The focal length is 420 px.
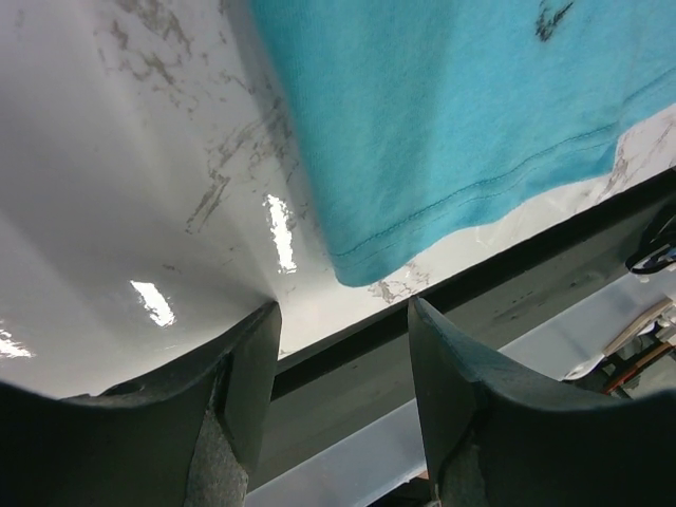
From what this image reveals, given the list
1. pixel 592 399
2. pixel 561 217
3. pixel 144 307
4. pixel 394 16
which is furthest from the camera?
pixel 561 217

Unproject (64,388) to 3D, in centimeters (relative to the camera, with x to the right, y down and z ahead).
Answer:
(-8.4, 4.0, 12.4)

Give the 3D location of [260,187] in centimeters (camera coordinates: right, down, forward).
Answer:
(-2.2, -1.8, 10.8)

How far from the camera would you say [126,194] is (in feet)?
0.297

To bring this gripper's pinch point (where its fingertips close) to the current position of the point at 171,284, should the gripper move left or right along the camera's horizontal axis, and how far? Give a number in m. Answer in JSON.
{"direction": "left", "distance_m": 0.047}

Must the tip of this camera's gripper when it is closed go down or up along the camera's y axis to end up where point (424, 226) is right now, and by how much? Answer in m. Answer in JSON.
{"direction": "up", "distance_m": 0.029}

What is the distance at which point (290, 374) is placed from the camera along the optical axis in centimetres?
19.8

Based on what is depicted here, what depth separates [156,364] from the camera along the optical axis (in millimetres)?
139

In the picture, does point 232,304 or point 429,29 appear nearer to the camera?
point 429,29

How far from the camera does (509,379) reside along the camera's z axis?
3.11 inches

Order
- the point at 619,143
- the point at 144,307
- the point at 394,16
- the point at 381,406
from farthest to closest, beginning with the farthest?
the point at 381,406, the point at 619,143, the point at 144,307, the point at 394,16

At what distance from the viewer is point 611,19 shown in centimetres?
12.1

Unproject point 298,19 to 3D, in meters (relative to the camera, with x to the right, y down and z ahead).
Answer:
(-0.009, -0.045, 0.078)

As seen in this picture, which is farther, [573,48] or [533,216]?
[533,216]

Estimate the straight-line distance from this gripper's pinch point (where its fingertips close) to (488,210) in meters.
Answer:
0.066

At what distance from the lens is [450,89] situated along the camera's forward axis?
0.110 m

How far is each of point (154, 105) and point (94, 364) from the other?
8.5cm

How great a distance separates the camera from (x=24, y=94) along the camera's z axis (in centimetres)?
6.9

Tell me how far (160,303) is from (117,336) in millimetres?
16

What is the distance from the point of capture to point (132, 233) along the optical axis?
0.322 ft

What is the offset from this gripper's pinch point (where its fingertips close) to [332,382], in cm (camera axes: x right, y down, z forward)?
(-0.5, 4.9, 7.0)

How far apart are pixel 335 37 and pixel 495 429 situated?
3.10 inches

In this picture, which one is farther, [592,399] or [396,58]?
[396,58]

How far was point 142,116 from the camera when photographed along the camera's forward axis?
0.264 ft

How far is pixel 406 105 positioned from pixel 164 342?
10.3cm

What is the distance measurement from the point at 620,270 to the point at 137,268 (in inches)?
15.48

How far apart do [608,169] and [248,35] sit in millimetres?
157
